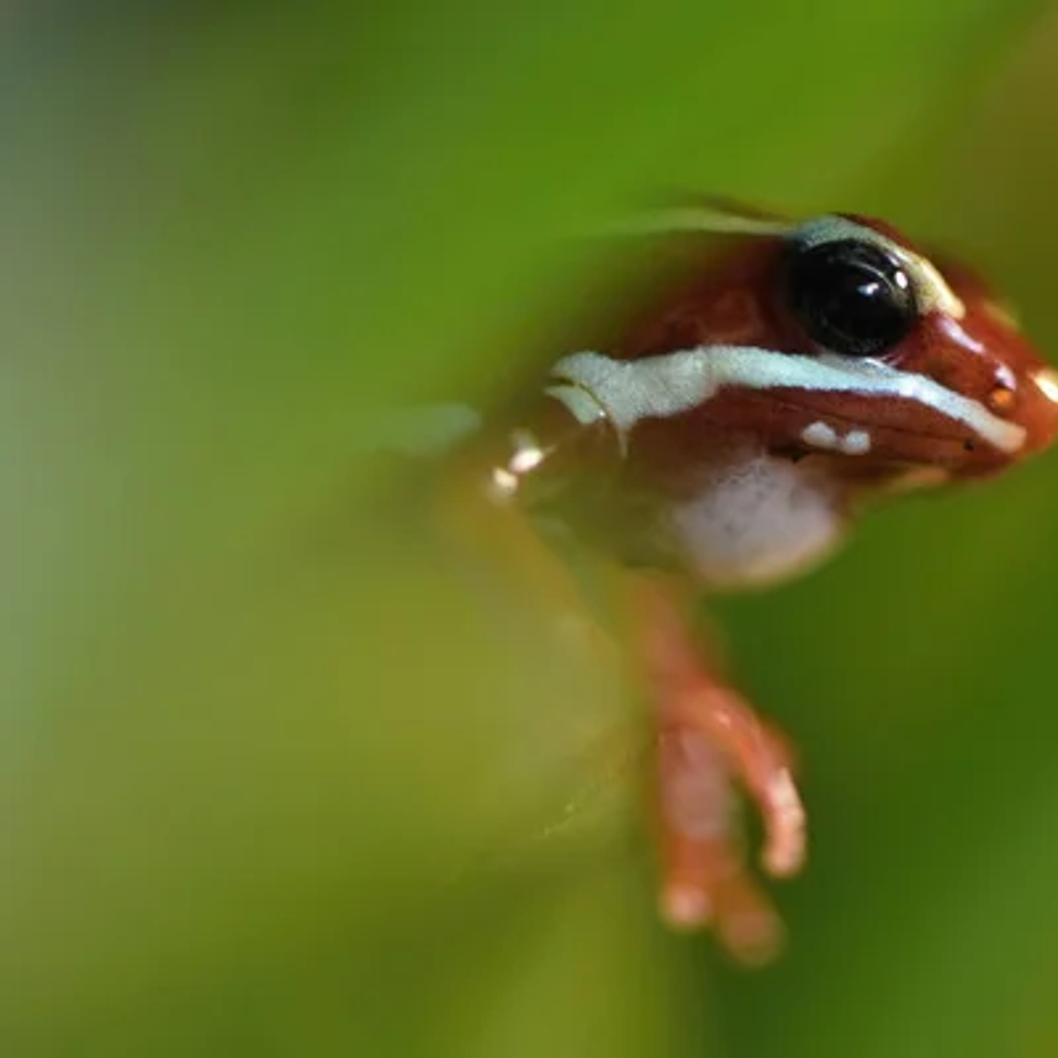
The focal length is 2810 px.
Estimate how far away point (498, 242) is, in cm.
3.8
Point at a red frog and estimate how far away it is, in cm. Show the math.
Pixel: (760, 482)
Endpoints: (665, 916), (850, 218)
Span in pixels = √((850 − 665)² + (916 − 218)²) = 722 px
Real span ≈ 1.3 cm
Distance from the camera = focal length × real span ÷ span in pixels = 2810 × 1.3 ÷ 722 = 5.1 cm
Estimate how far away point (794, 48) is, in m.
0.04
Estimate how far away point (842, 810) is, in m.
0.07
